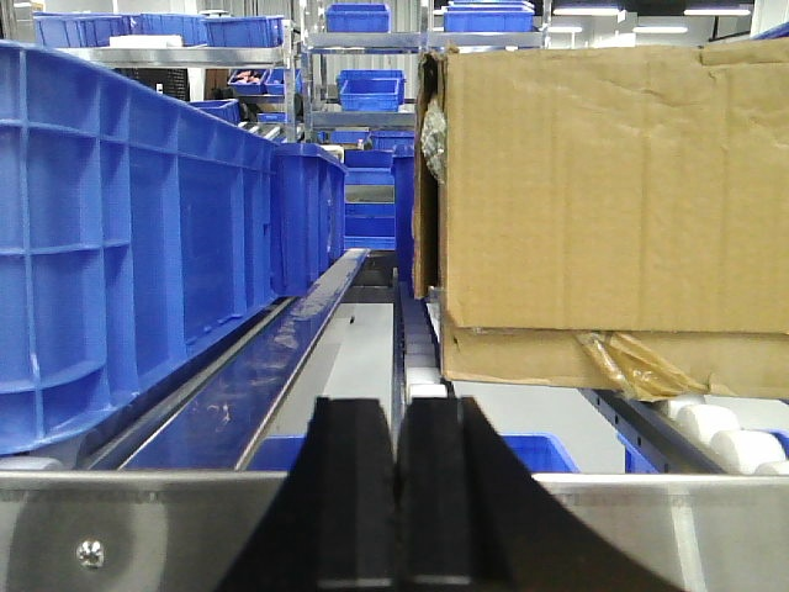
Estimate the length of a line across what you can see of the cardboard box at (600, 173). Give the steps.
Actual size ≈ 18.5 cm
Opposite edges: (600, 49), (600, 387)
Apparent size = 387 - 49 = 338 px
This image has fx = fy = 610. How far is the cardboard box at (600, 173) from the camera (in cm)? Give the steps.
Distance = focal length · actual size / apparent size = 610 · 18.5 / 338 = 33.4 cm
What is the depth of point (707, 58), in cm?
32.4
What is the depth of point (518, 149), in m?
0.339
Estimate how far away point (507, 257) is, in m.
0.344
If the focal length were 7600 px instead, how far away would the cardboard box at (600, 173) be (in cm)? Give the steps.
Distance = focal length · actual size / apparent size = 7600 · 18.5 / 338 = 416.0 cm
